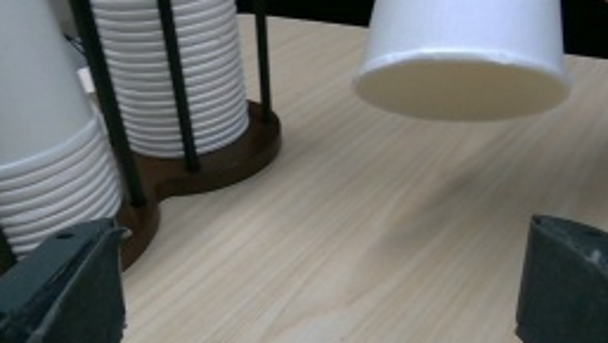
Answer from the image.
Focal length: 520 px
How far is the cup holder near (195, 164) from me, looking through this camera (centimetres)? about 26.6 cm
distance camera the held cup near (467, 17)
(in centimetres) about 17.0 cm
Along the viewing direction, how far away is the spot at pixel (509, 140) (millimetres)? about 305 mm
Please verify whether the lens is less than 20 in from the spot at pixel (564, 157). yes
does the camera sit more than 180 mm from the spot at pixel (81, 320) no
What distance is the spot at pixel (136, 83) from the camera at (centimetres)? about 26.1 cm
